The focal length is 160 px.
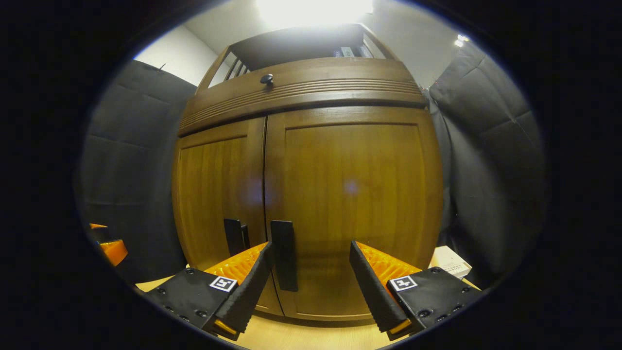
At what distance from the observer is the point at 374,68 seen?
21.8 centimetres

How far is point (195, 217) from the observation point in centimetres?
25.8

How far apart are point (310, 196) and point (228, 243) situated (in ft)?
0.511

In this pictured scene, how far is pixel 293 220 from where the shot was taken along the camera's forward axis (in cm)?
22.2

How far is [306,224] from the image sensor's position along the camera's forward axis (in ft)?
0.716

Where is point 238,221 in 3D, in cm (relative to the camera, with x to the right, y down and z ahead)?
(-10.6, 7.0, 20.0)

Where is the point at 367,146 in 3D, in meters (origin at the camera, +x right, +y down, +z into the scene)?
(0.079, -0.052, 0.207)

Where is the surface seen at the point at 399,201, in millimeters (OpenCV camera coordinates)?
(123, 37, 194)

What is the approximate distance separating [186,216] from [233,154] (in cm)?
20.9

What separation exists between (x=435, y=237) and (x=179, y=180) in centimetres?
52.9

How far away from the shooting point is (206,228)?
25.1 cm

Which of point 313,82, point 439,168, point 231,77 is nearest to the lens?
point 439,168

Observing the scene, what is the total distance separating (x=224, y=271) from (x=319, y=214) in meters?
0.155

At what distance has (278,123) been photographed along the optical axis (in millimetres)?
235

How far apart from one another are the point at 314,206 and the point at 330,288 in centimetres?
17.5

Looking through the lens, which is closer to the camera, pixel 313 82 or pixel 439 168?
pixel 439 168

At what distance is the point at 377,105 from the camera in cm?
21.7

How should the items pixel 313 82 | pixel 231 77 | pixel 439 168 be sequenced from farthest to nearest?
pixel 231 77 → pixel 313 82 → pixel 439 168

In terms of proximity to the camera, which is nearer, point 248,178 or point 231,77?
point 248,178

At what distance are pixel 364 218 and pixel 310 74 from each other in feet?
0.993

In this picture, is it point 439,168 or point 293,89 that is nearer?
point 439,168

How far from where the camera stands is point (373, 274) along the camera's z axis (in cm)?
8.1

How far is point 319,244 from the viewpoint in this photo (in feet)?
0.700
